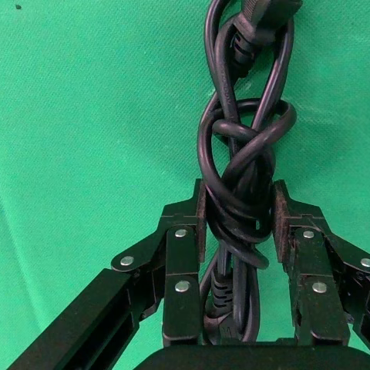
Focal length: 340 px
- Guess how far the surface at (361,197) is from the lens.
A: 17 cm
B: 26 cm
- A
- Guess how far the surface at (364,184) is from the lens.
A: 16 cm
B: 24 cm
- A
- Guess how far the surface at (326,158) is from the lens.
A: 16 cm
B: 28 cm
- A
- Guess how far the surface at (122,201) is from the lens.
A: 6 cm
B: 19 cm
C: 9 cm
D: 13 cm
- B
